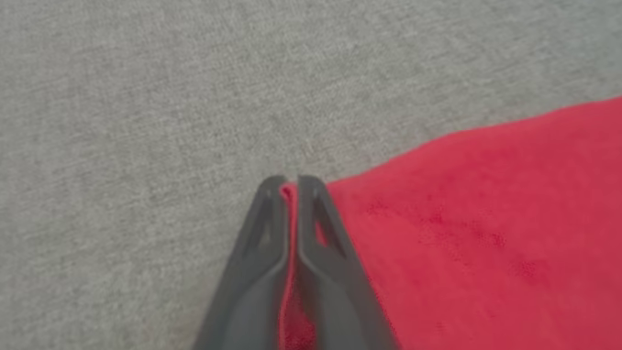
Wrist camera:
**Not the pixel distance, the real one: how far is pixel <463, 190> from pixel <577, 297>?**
Straight line: 2.9 cm.

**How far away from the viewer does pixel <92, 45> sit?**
Roughly 12.9 cm from the viewpoint.

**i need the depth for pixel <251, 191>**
Its depth is about 10.3 cm.

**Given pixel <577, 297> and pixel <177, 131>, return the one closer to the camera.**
Pixel <577, 297>, I think.

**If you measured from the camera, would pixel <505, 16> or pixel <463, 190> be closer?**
It's pixel <463, 190>.

